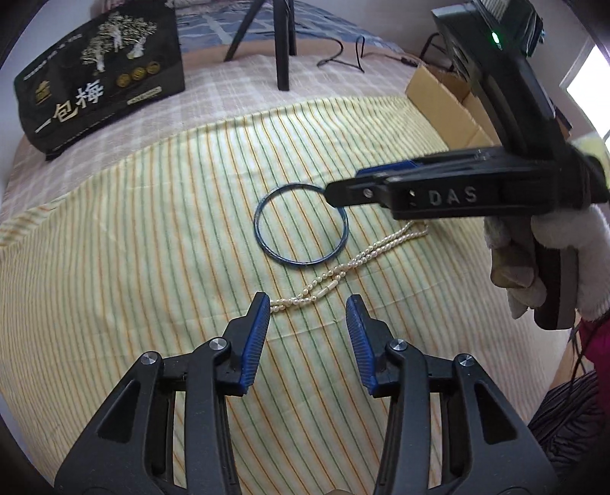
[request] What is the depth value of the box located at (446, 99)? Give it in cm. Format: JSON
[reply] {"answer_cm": 23}
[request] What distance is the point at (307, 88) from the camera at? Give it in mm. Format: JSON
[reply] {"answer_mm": 259}
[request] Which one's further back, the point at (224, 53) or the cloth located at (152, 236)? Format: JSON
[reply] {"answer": "point at (224, 53)"}
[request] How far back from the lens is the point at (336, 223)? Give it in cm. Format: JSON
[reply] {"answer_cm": 18}
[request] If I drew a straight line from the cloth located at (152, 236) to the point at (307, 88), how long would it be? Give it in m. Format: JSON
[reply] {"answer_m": 0.25}
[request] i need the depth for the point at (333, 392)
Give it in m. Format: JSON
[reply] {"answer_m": 0.13}
